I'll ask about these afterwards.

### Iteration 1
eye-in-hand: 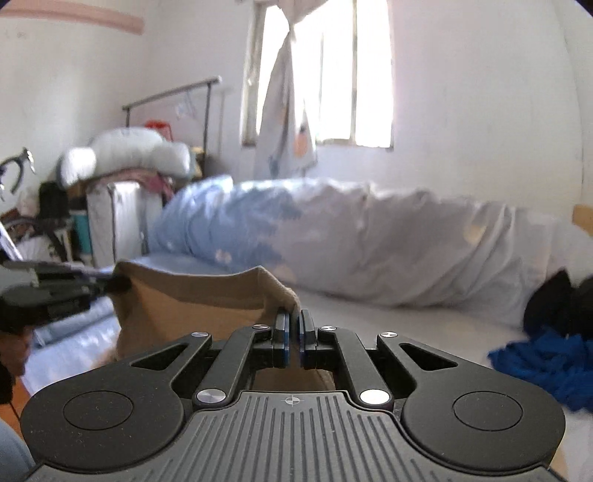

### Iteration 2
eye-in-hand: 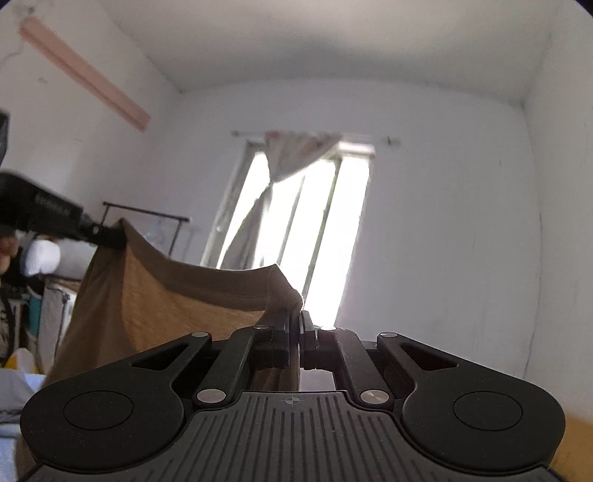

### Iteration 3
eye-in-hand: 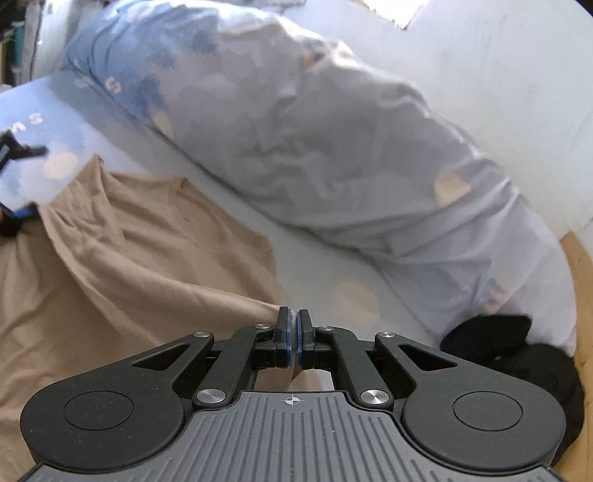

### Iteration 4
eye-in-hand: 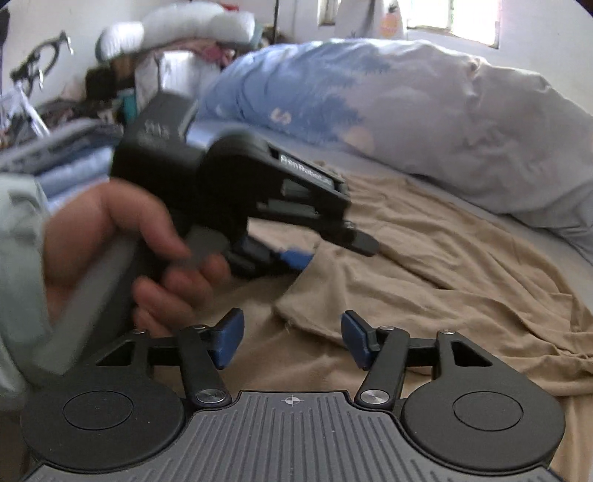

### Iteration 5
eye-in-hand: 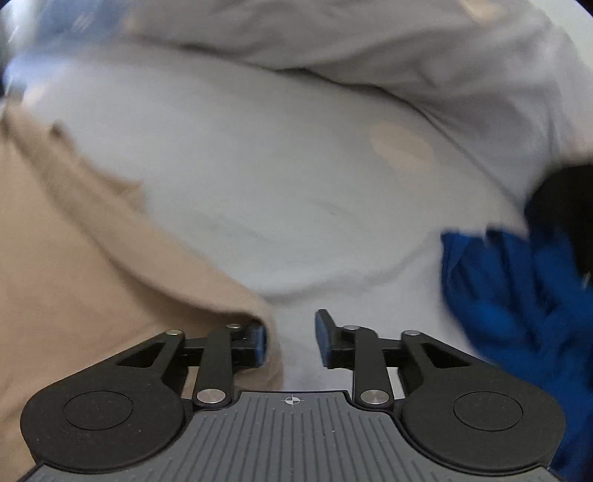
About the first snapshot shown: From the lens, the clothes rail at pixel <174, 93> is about 1.534 meters away.
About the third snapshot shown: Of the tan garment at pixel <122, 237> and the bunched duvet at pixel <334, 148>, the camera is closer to the tan garment.
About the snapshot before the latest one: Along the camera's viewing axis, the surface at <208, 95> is 0.837 meters out.
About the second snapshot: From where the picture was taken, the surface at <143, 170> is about 2.115 meters away.
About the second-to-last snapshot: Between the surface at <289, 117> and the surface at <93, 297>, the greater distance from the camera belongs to the surface at <289, 117>.
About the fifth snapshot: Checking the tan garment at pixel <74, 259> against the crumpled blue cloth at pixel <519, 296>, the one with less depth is the tan garment.
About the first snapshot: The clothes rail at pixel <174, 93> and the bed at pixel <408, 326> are 1.864 meters apart.
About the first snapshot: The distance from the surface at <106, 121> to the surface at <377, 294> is 2.191 meters.
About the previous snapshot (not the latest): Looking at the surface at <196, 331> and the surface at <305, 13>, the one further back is the surface at <305, 13>.
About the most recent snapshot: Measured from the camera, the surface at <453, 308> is 0.212 meters away.
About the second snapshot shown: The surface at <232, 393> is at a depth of 0.058 meters.
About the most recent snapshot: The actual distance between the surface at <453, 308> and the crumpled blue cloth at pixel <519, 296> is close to 0.112 meters.
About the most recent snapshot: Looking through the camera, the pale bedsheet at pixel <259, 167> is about 0.257 meters away.
